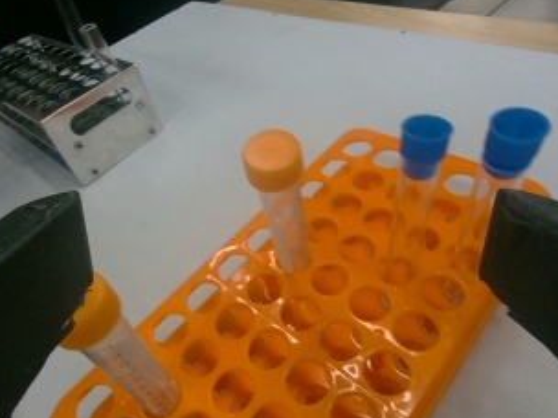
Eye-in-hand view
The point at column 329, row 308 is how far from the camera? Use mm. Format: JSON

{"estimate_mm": 183}

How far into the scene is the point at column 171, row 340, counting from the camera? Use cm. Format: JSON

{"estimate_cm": 20.2}

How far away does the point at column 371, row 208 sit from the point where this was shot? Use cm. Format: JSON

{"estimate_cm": 22.0}

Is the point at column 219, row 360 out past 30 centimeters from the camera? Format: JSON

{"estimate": false}

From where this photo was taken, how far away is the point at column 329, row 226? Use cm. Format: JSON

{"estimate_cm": 22.0}

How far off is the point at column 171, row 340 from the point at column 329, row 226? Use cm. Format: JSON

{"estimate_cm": 10.2}

